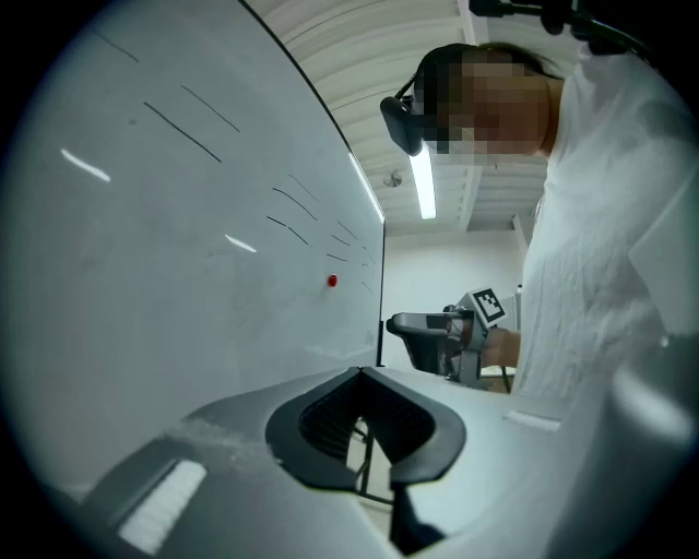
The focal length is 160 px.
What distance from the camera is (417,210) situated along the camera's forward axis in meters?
2.442

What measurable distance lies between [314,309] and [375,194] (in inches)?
93.85

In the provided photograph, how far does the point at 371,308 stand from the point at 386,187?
6.761 ft

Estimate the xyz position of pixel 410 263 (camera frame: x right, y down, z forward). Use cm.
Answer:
(96.1, -26.9, 266.9)

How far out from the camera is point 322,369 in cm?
34.6

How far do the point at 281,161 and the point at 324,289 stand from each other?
0.274 m

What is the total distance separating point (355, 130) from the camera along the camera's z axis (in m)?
1.365

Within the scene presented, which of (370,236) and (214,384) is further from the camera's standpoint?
(370,236)

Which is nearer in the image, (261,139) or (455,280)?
(261,139)

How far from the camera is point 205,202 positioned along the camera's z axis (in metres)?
0.146

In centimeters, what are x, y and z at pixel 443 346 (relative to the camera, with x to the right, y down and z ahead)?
(14.7, 10.8, 23.6)

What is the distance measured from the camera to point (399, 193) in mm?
2183

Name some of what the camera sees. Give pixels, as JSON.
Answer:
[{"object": "whiteboard", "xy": [165, 219]}]

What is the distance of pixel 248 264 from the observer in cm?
20.3

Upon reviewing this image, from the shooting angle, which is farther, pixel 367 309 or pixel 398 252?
pixel 398 252

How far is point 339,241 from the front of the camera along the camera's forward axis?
0.431 metres

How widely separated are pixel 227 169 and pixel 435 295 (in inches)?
103.96

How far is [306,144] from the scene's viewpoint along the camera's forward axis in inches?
11.88
